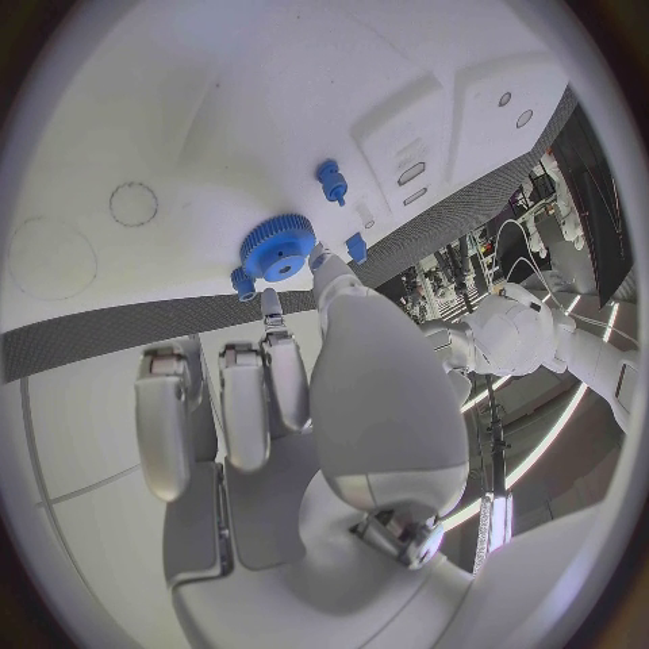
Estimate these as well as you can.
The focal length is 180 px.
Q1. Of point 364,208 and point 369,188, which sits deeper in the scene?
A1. Point 364,208.

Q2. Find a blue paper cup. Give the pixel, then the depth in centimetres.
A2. Blue paper cup not found.

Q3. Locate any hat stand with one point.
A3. Not in this picture.

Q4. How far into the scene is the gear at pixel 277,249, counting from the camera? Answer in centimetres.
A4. 12.5 centimeters.

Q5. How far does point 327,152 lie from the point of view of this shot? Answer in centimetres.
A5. 8.3 centimeters.

